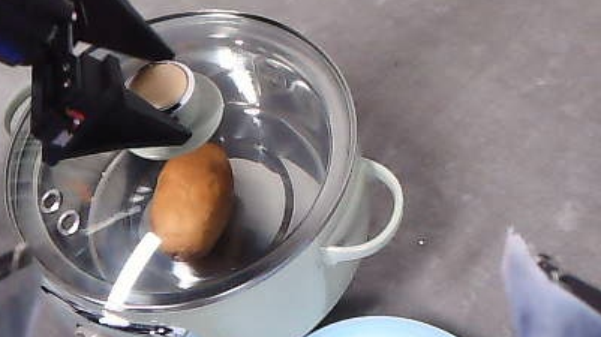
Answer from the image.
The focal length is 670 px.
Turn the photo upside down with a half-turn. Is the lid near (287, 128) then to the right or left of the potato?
Left.
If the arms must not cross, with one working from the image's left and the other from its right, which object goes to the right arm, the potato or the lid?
The lid.
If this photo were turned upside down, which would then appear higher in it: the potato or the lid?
The potato.
